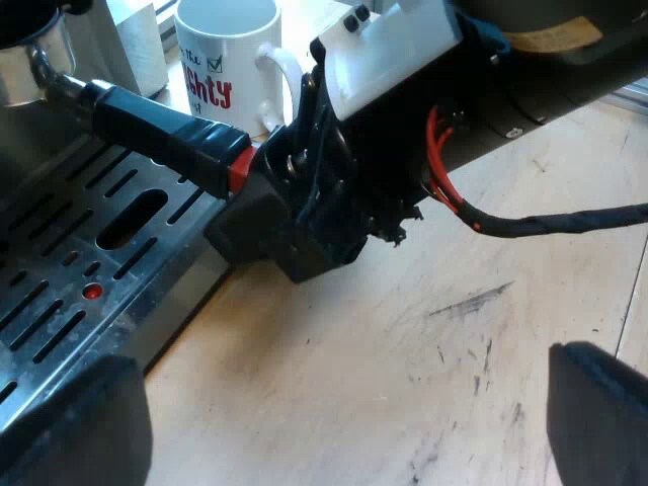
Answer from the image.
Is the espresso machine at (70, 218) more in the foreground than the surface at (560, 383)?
No
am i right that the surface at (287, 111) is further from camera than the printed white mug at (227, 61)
Yes
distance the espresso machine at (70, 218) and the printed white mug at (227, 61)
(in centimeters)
Somewhere around 16.8 centimetres.
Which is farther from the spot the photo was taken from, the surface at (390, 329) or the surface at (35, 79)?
the surface at (390, 329)
